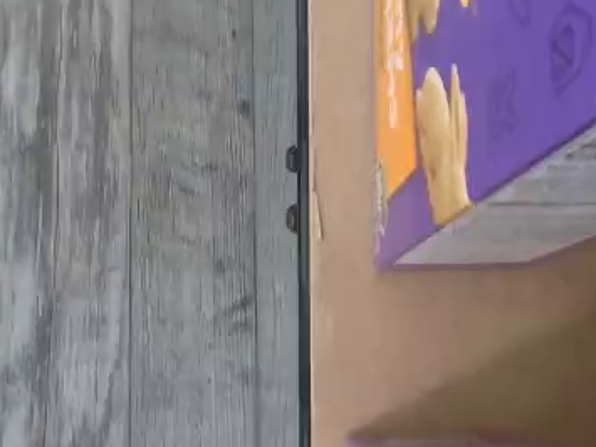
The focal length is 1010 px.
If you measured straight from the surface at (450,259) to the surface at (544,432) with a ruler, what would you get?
6.9 centimetres
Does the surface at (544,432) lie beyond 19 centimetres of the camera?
Yes
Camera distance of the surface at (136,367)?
37.6 centimetres
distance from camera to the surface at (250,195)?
38.8 centimetres
